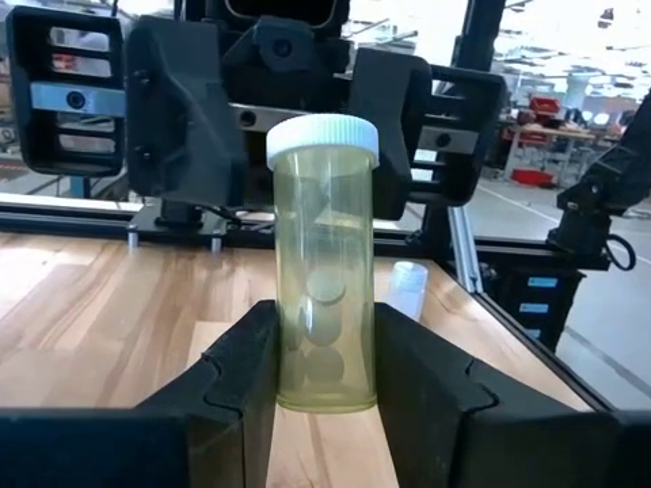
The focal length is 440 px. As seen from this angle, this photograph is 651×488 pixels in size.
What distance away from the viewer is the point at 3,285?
15.78 inches

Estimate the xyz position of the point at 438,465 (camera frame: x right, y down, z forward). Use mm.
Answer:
(17, 34, 69)

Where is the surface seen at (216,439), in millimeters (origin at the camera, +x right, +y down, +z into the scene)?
(-10, 19, 41)

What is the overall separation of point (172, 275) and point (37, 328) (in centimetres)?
15.6

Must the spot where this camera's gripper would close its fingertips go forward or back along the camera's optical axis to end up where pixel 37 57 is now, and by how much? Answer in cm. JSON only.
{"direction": "forward", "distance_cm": 5.4}

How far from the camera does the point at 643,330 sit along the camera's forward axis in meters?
2.56

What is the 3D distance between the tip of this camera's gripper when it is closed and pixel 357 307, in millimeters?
18

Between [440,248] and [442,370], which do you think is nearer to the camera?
[442,370]

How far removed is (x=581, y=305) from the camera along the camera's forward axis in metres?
2.77

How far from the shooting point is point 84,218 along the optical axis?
56.6 centimetres

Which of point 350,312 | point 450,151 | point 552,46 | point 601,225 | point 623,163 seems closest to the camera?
point 350,312

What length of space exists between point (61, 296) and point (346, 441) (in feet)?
0.98

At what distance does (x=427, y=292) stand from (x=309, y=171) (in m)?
0.46

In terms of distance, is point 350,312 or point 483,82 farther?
point 483,82

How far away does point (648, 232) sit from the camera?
4455 mm

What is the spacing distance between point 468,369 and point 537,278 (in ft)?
2.19

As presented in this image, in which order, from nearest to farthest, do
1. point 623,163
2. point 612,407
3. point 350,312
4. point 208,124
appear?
1. point 350,312
2. point 208,124
3. point 612,407
4. point 623,163

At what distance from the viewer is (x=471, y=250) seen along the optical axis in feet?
1.89

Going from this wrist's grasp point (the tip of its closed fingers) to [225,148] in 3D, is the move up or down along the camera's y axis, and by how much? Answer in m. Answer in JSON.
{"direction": "up", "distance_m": 0.047}

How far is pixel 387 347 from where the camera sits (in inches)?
3.50

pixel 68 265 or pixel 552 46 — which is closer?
pixel 68 265

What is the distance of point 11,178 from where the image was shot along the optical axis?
3543 millimetres

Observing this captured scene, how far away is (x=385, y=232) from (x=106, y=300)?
0.40m

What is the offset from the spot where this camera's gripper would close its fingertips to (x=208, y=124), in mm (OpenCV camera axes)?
(-36, -55, 17)

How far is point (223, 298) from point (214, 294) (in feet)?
0.04

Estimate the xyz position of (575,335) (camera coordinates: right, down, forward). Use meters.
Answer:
(1.294, 0.476, 2.371)

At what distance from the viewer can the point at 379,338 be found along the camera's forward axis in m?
0.09
